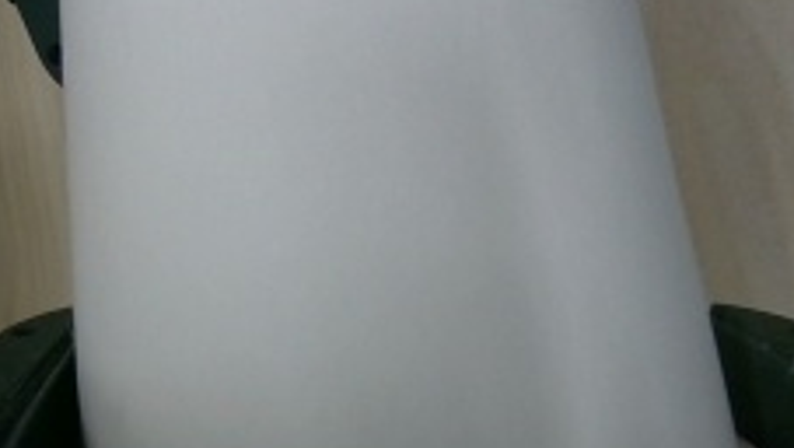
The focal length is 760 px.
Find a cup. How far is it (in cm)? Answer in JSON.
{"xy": [390, 274], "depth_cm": 6.4}
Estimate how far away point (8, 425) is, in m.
0.067
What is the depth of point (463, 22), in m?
0.067
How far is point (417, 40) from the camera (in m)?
0.066
